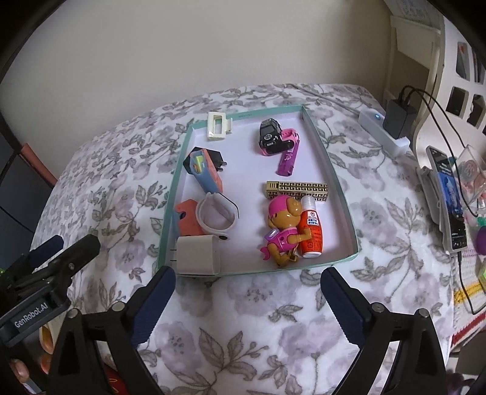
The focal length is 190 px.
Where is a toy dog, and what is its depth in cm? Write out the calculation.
Position in the image: (284, 238)
Endpoints: (281, 267), (294, 198)
Size in pixels = √((294 - 281)² + (267 - 198)²) = 70 px
True size ≈ 7.4 cm
Depth = focal length · true size / size in pixels = 190 · 7.4 / 70 = 20.1 cm
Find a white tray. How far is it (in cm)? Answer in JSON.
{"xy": [247, 173], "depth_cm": 28.0}
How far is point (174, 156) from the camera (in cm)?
34.7
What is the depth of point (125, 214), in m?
0.30
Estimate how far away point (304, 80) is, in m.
0.42
